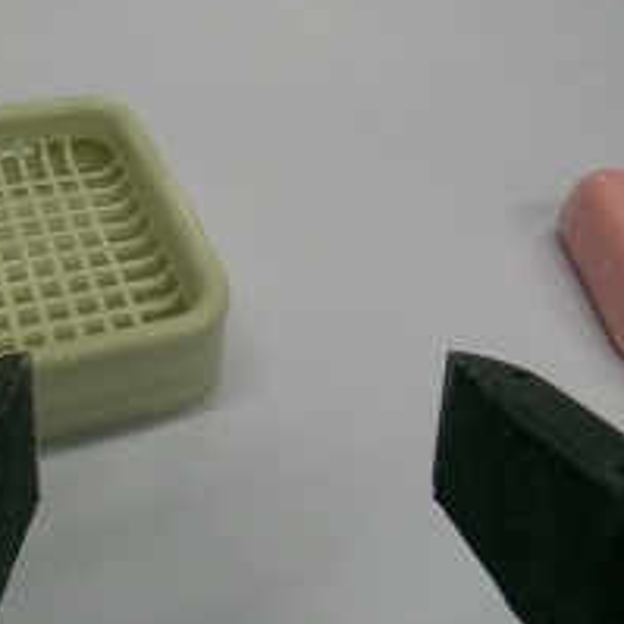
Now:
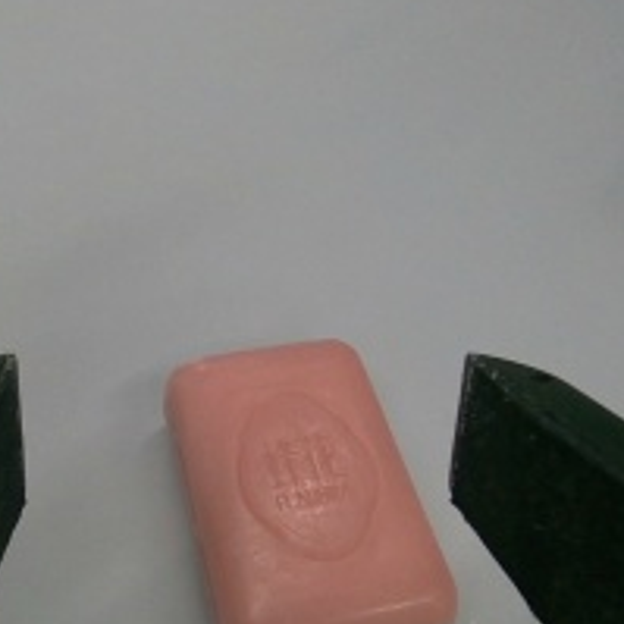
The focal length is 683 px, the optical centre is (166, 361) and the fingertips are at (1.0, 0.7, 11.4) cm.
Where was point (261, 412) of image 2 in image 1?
out of view
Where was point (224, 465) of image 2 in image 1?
out of view
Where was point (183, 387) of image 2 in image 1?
[596, 182]
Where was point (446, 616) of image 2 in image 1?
out of view
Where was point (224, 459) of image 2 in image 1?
out of view
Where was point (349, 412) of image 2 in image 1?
out of view
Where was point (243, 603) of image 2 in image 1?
out of view
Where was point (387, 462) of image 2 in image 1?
out of view
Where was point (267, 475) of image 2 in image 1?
out of view
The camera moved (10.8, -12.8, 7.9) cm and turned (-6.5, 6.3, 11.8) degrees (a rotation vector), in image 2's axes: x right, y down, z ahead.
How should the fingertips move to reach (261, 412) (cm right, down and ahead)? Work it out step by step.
Match in image 1: out of view, so can't triangulate
Estimated depth ~ 16.9 cm
Right of the camera = (x - centre x) * depth / focal length = (261 - 166) * 16.9 / 683 = 2.4 cm
Down from the camera = (y - centre y) * depth / focal length = (412 - 361) * 16.9 / 683 = 1.3 cm
From the fingertips = (right, down, depth) - fingertips = (2.4, 1.3, 16.9) - (1.0, 0.7, 11.4) = (1.4, 0.6, 5.5) cm
If I closed now, would that point be between the fingertips? no
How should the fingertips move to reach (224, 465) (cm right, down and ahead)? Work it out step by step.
Match in image 1: out of view, so can't triangulate
Estimated depth ~ 16.1 cm
Right of the camera = (x - centre x) * depth / focal length = (224 - 166) * 16.1 / 683 = 1.4 cm
Down from the camera = (y - centre y) * depth / focal length = (465 - 361) * 16.1 / 683 = 2.5 cm
From the fingertips = (right, down, depth) - fingertips = (1.4, 2.5, 16.1) - (1.0, 0.7, 11.4) = (0.4, 1.8, 4.7) cm
If I closed now, would that point be between the fingertips? no
